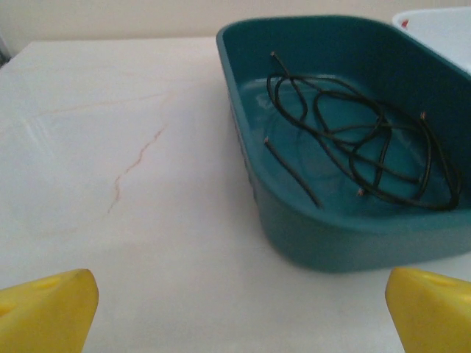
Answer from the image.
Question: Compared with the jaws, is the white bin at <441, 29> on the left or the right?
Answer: right

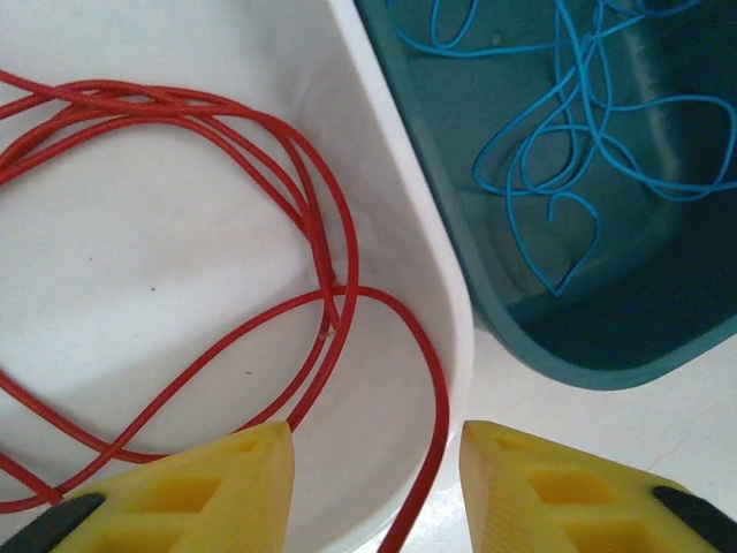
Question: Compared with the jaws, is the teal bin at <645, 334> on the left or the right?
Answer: right

